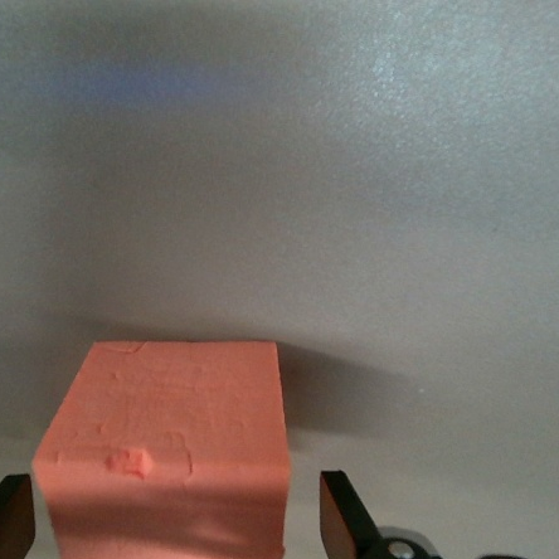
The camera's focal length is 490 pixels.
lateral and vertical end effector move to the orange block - 1 mm left; 27 mm up
